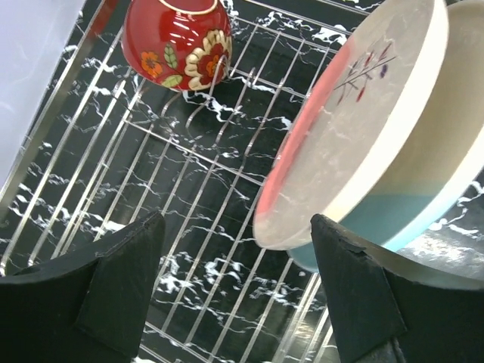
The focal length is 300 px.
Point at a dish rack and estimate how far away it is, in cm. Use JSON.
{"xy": [126, 121], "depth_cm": 38.7}
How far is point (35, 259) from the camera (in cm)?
38.0
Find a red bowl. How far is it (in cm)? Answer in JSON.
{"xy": [175, 41], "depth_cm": 26.1}
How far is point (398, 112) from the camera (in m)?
0.13
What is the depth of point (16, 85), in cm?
37.7
